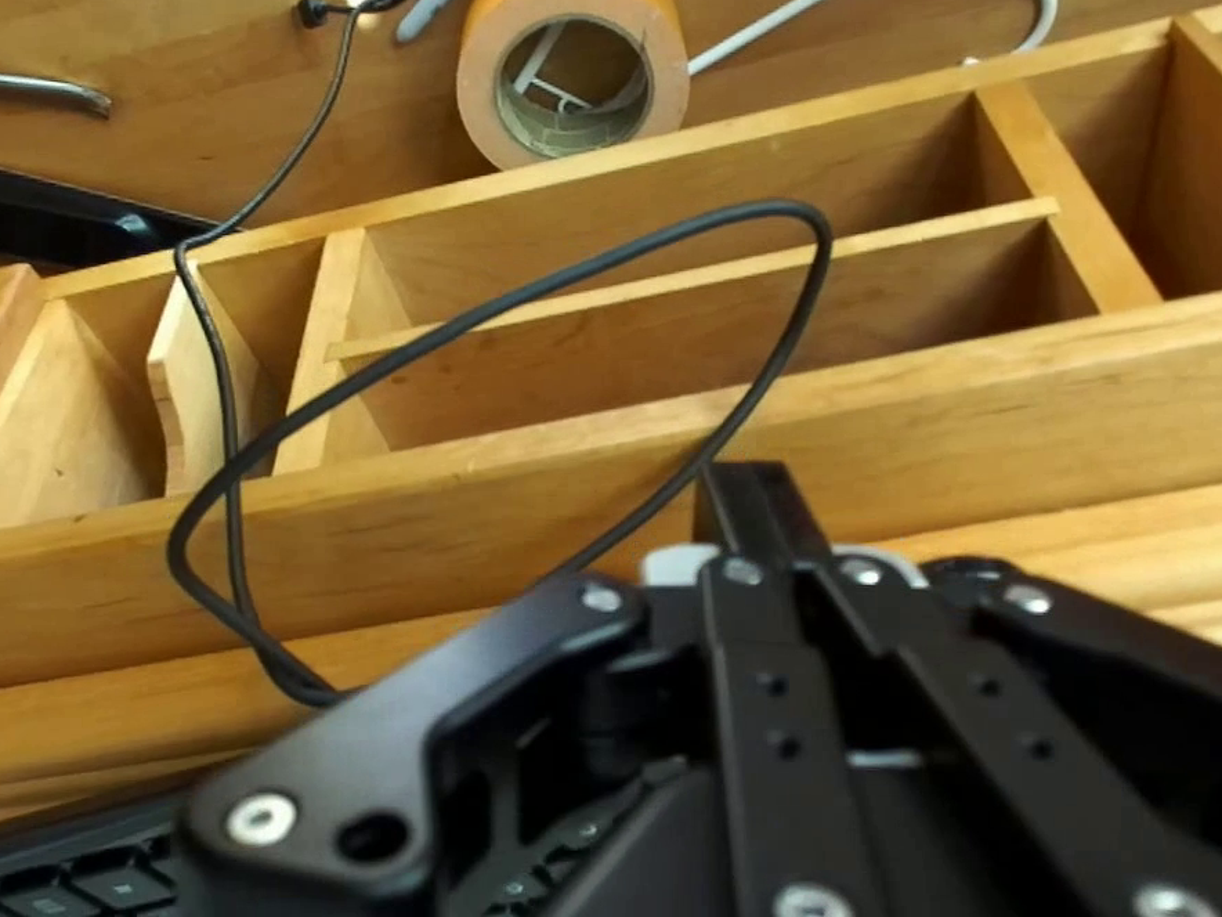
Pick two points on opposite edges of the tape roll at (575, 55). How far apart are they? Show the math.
Physical span: about 11.3 cm
Edges: (457, 83), (680, 31)
Apparent span = sqrt((680 - 457)^2 + (83 - 31)^2) = 229 px
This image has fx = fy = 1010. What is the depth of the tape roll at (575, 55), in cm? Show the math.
Distance from the camera = focal length * physical span / apparent span = 1010 * 11.3 / 229 = 49.8 cm
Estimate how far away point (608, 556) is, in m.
0.249
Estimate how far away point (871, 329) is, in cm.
37.8
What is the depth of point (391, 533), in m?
0.251
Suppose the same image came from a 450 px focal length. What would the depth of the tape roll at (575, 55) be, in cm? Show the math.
Distance from the camera = focal length * physical span / apparent span = 450 * 11.3 / 229 = 22.2 cm
